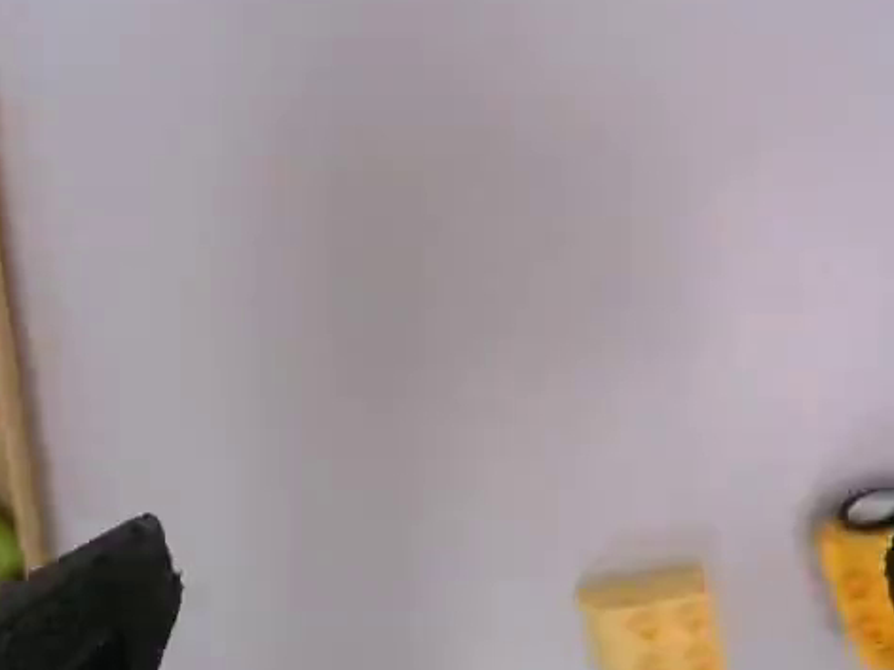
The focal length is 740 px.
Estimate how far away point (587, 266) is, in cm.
26.6
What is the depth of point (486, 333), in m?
0.272
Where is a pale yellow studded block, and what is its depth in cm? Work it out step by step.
Pixel: (651, 623)
Edge pixels: (592, 640), (715, 617)
Span in the image = sqrt((715 - 592)**2 + (640 - 617)**2) = 125 px
Real span ~ 4.5 cm
Depth = focal length * real span / span in the image = 740 * 4.5 / 125 = 26.6 cm
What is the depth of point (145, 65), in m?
0.271
